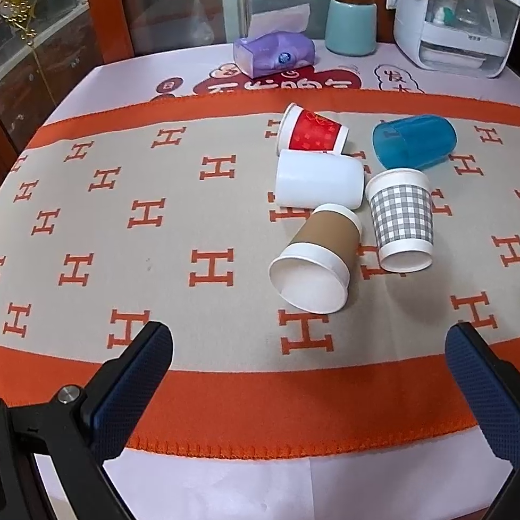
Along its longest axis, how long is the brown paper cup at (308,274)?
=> approximately 101 millimeters
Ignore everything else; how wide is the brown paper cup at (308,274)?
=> approximately 60 millimeters
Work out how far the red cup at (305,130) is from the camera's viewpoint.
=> approximately 375 millimeters
